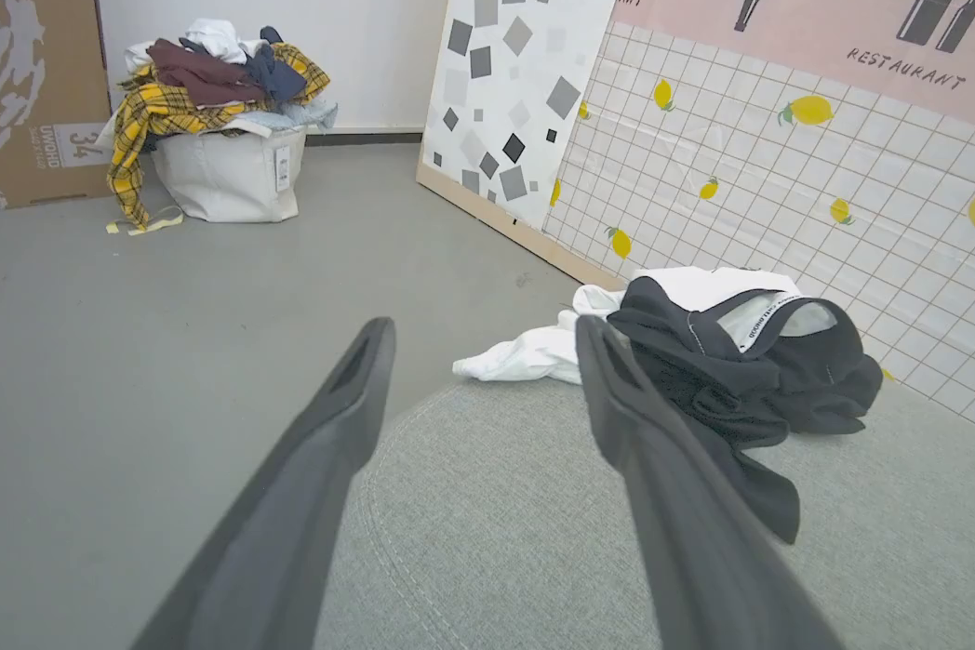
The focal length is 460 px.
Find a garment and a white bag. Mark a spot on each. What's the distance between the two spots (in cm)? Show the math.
Garment: pixel (218, 84), depth ≈ 97.2 cm
White bag: pixel (218, 169), depth ≈ 108.7 cm
Difference in the image plane ≈ 16.4 cm
Depth difference = 108.7 - 97.2 = 11.5 cm
Total distance = √(difference in the image plane² + depth difference²) = √(16.4² + 11.5²) = 20.0 cm
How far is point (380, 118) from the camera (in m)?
1.86
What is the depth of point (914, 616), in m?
0.23
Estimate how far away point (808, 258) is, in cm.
88.7
